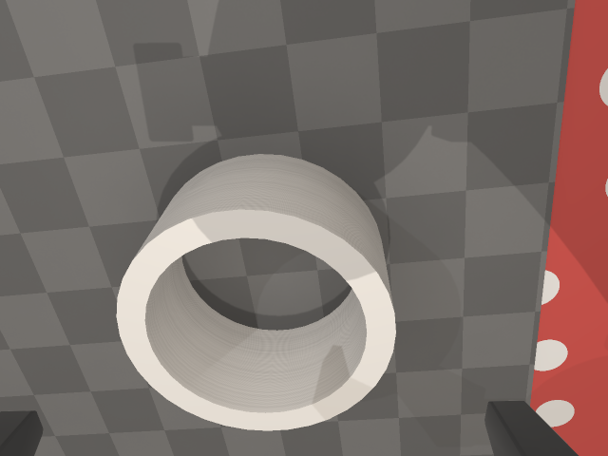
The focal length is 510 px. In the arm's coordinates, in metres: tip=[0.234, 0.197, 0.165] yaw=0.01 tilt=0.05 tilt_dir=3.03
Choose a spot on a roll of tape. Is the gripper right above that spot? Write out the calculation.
Roll of tape: pixel (240, 356)
Going straight down, the gripper lands at: (296, 186)
Gap right in the picture ≈ -0.025 m
Gap up in the picture ≈ -0.071 m
Picture right, in the arm's axes = (cos(yaw), sin(yaw)) = (cos(0.01), sin(0.01)) = (1.000, 0.010)
Picture up, in the arm's axes = (-sin(yaw), cos(yaw)) = (-0.010, 1.000)
Move = gap right × picture right + gap up × picture up = -0.025 × (1.000, 0.010) + (-0.071) × (-0.010, 1.000) = (-0.024, -0.071) m
Goal = tip + move = (0.234, 0.197) + (-0.024, -0.071) = (0.210, 0.126) m
Length of the move = √((-0.024)² + (-0.071)²) = 0.075 m
Lined up (within 0.02 m)? 0.075 ≥ 0.02, so no
